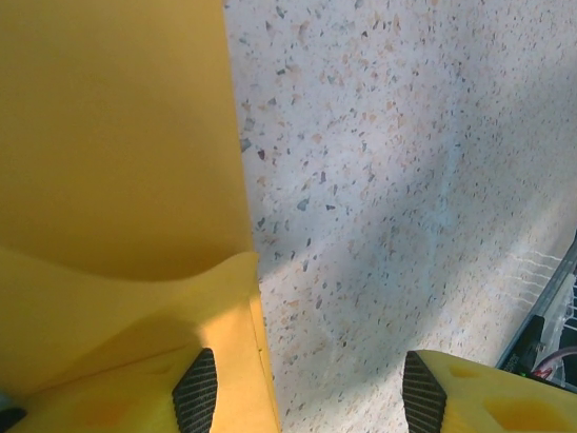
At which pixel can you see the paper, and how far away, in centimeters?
(102, 123), 6.7 centimeters

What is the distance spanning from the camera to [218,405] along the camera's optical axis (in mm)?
103

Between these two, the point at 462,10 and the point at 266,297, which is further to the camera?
the point at 462,10

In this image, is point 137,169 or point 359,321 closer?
point 137,169

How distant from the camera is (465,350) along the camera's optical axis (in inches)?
10.29

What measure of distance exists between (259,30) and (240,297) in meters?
0.06

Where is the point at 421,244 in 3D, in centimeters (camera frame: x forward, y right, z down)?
(17.1, 5.6, 1.2)

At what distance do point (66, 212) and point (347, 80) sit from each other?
0.08 metres

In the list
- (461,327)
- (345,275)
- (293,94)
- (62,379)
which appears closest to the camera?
(62,379)

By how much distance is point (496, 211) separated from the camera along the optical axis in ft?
0.77

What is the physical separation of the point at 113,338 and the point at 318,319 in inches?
2.65

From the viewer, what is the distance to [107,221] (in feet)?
0.23

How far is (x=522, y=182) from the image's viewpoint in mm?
263

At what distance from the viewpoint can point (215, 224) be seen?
3.51 inches

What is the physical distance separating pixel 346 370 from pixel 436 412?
83 mm

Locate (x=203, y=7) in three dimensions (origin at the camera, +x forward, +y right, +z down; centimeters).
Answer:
(7.6, -1.6, -3.8)

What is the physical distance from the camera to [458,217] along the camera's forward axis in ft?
0.64

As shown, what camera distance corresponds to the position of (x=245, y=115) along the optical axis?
0.292 feet
